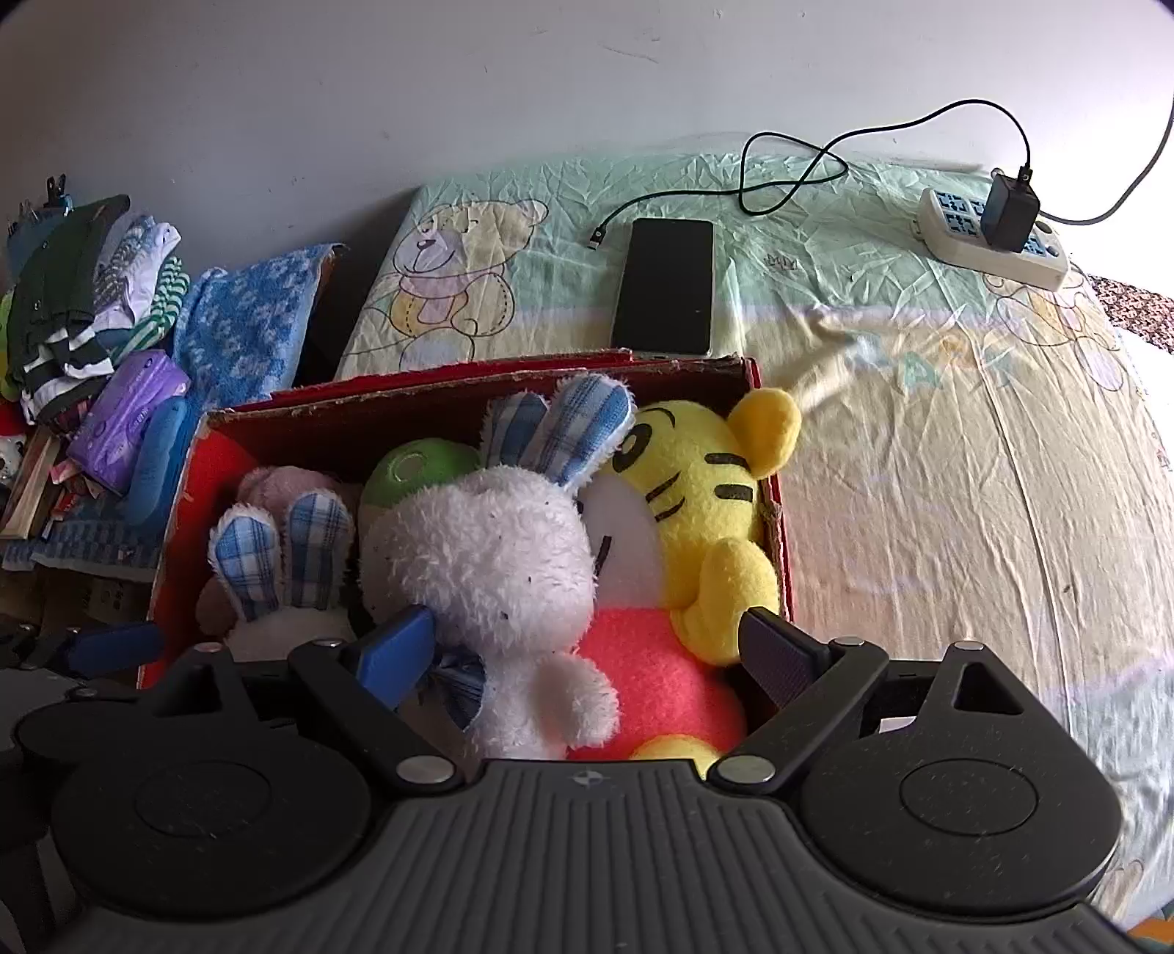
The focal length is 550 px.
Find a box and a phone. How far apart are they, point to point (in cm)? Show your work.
Box: at (336, 428), depth ≈ 25.8 cm
Phone: at (666, 289), depth ≈ 41.1 cm
Offset in the image plane ≈ 22.5 cm
Depth offset = 41.1 − 25.8 = 15.3 cm
Straight-line distance = √(offset in the image plane² + depth offset²) = √(22.5² + 15.3²) = 27.2 cm
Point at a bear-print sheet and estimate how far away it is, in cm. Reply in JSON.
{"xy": [976, 481], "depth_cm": 31.4}
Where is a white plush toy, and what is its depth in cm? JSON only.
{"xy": [495, 548], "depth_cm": 15.1}
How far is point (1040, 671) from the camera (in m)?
0.246
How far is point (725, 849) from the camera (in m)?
0.044
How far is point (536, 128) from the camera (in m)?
0.512
